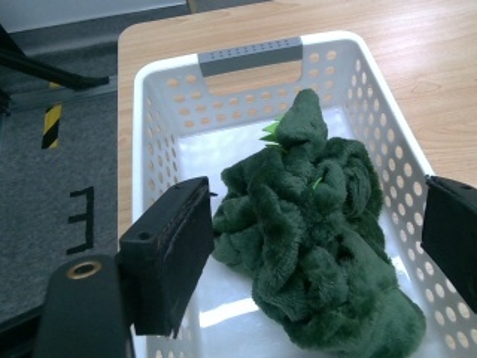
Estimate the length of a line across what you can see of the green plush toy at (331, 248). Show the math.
Actual span ≈ 14.2 cm
Edges: (247, 158), (419, 341)
Apparent span = √((419 - 247)² + (341 - 158)²) = 251 px
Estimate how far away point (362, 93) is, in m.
0.25
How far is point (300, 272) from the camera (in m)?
0.16
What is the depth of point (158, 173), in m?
0.22
